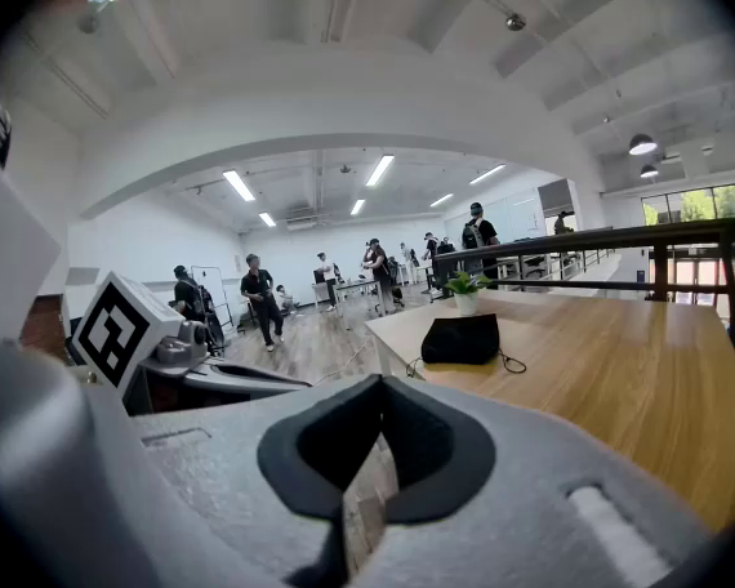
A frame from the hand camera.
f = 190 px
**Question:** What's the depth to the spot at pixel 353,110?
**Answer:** About 129.2 cm.

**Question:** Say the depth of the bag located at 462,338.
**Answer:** About 56.6 cm.

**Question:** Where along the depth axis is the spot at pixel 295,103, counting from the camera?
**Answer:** About 115.8 cm.

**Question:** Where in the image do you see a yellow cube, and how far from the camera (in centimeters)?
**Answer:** Not in frame.

